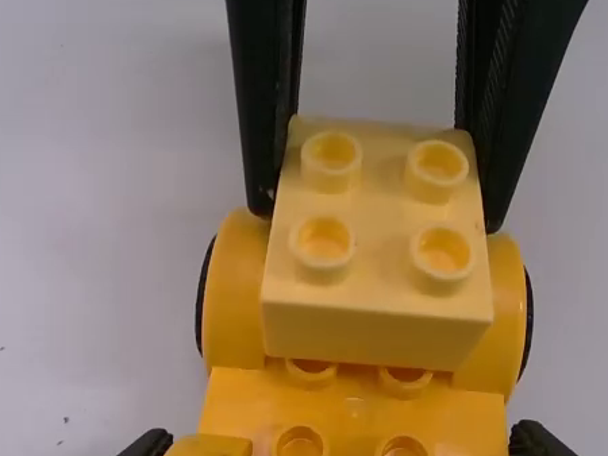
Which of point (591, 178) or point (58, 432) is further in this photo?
point (591, 178)

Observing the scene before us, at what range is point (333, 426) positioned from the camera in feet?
0.270

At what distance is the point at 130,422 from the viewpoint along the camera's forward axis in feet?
0.351

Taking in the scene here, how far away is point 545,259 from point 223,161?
0.092 meters

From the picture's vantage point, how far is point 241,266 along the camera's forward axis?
0.091 metres

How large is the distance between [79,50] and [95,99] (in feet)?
0.092

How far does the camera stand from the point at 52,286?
12.8 centimetres

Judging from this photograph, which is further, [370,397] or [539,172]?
[539,172]

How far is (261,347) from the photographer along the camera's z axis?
8.9 cm

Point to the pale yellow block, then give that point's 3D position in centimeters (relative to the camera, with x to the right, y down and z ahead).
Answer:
(377, 331), at (1.0, 1.5, 7.4)

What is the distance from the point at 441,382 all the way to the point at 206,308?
4.2cm

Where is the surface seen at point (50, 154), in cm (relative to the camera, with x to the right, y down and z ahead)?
(-7.2, -2.1, 15.6)

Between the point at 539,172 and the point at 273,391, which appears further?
the point at 539,172

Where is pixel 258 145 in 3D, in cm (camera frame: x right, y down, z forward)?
(-0.7, -1.2, 8.2)

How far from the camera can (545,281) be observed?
0.127m

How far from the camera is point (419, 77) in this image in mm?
179

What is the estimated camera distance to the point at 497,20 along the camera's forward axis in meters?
0.102

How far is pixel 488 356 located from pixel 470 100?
1.91 inches
